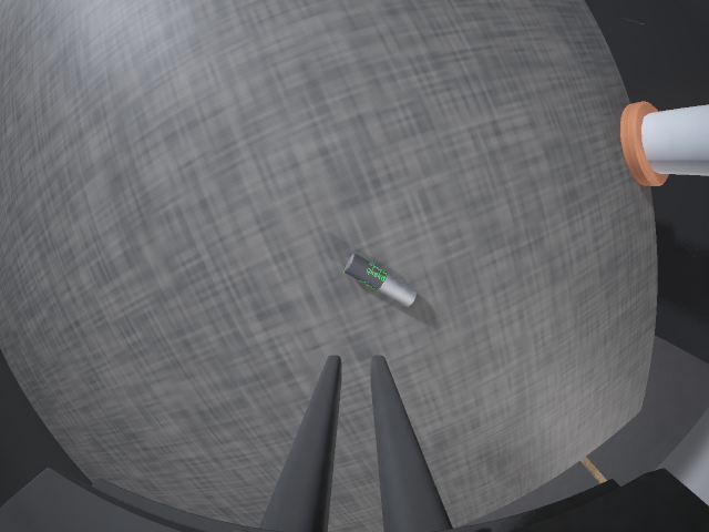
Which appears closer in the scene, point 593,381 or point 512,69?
point 512,69

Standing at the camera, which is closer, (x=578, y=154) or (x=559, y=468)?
(x=578, y=154)

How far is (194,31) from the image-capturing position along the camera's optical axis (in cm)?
15.9

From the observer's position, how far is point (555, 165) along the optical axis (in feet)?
0.661

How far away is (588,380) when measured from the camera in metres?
0.255

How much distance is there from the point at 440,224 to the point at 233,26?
213 millimetres

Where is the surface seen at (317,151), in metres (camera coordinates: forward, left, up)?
(0.188, 0.024, 0.075)

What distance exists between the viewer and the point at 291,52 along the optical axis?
171 mm

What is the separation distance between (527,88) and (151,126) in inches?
11.46

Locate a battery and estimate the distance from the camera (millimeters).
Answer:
(380, 280), 195 millimeters

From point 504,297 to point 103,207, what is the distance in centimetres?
32.9

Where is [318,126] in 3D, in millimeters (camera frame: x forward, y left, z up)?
(185, 24, 91)

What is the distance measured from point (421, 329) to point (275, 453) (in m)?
0.178

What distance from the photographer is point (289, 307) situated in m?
0.209

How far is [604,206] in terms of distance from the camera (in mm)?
212

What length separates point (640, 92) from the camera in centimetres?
26.9

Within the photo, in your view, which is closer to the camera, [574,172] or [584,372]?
[574,172]

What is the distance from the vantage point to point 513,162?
0.199m
